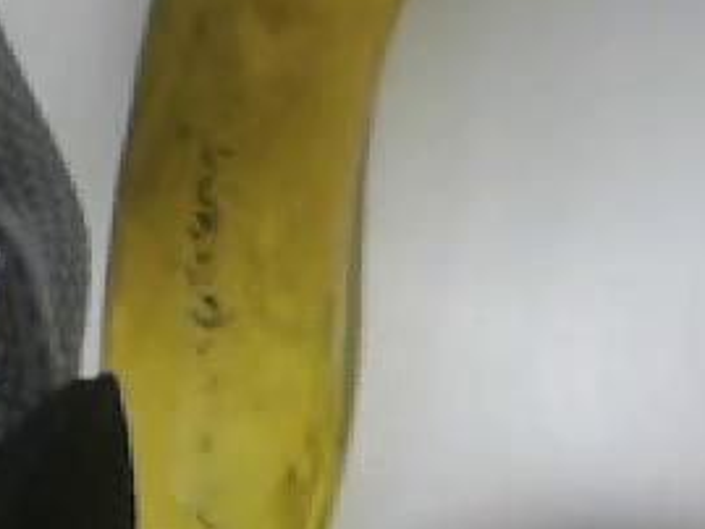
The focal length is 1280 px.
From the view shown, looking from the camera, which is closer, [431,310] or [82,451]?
[82,451]

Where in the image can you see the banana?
(289, 111)

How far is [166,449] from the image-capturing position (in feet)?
0.63

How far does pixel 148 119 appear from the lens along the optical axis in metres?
0.18

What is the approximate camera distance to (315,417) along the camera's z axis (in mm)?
186

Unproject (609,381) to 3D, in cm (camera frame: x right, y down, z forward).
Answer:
(4.2, 1.9, 20.7)

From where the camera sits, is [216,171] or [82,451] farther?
[216,171]

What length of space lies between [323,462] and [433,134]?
0.06m

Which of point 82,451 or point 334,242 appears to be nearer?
point 82,451

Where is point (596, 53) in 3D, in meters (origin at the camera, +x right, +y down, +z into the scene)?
(0.038, -0.033, 0.197)

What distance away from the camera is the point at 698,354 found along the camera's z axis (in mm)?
202

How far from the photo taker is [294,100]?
17.2cm

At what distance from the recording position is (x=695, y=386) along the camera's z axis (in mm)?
203

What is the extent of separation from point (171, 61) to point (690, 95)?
0.258 ft

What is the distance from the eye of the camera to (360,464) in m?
0.22

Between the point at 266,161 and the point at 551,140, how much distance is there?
51 millimetres

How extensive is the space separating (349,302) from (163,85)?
4.1 centimetres

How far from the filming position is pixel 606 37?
196mm
